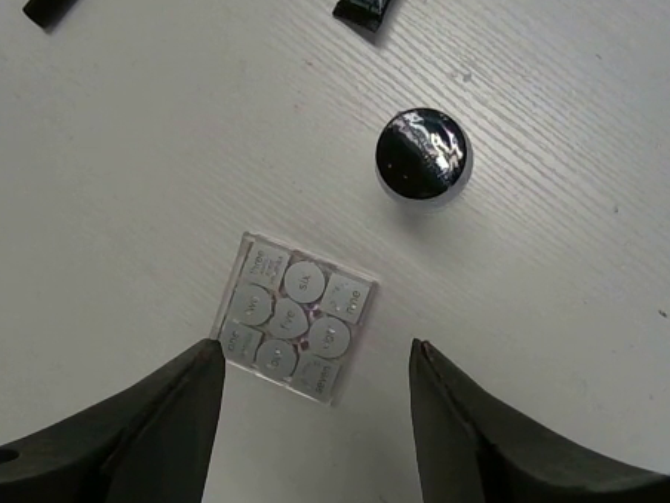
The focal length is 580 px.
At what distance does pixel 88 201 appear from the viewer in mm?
310

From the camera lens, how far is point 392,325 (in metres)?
0.282

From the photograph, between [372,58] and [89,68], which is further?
[89,68]

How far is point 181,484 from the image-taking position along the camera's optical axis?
0.110 m

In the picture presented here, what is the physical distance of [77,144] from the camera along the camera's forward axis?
31.0 centimetres

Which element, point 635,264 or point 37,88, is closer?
point 635,264

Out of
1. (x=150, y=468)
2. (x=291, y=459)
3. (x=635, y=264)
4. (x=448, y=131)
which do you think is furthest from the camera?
(x=291, y=459)

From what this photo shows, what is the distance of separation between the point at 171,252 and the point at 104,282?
42 millimetres

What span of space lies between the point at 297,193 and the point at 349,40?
76mm

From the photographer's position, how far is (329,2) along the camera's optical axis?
0.282 metres

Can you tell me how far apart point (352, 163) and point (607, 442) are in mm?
179

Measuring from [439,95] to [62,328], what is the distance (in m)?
0.233

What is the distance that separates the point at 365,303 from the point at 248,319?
59 millimetres

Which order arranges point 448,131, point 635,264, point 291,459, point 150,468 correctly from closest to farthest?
1. point 150,468
2. point 448,131
3. point 635,264
4. point 291,459

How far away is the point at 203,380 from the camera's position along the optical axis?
12.7 centimetres

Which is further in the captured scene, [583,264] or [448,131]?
[583,264]

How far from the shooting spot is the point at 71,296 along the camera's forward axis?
1.031 ft

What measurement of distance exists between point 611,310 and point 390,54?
157mm

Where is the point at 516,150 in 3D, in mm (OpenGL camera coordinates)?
(83, 46, -269)

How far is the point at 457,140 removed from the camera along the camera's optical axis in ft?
0.615

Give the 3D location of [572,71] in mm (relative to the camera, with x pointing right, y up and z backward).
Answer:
(107, 80, -263)

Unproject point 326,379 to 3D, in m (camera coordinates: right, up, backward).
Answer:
(-0.004, -0.062, -0.280)

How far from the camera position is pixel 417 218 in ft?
0.914
